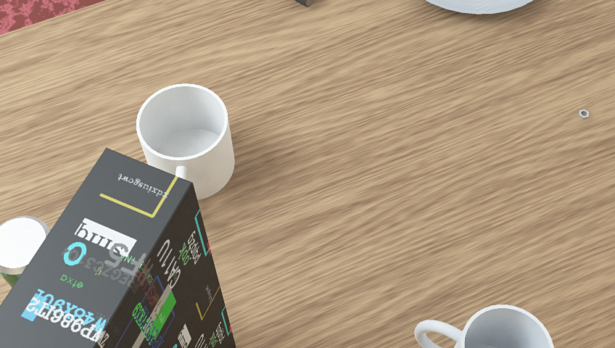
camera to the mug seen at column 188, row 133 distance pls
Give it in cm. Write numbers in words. Eighty-six centimetres
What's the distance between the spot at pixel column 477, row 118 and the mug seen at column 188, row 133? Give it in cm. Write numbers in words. Thirty-two centimetres
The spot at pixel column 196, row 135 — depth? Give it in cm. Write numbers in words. Eighty-six centimetres
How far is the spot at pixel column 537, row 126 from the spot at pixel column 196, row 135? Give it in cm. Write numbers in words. Thirty-seven centimetres
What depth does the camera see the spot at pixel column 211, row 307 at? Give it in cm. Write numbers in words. Sixty-one centimetres
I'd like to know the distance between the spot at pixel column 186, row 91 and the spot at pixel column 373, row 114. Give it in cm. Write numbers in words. Twenty-one centimetres
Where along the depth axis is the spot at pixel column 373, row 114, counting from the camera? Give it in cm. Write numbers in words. Eighty-seven centimetres
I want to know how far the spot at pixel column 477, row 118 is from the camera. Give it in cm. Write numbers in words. Eighty-seven centimetres
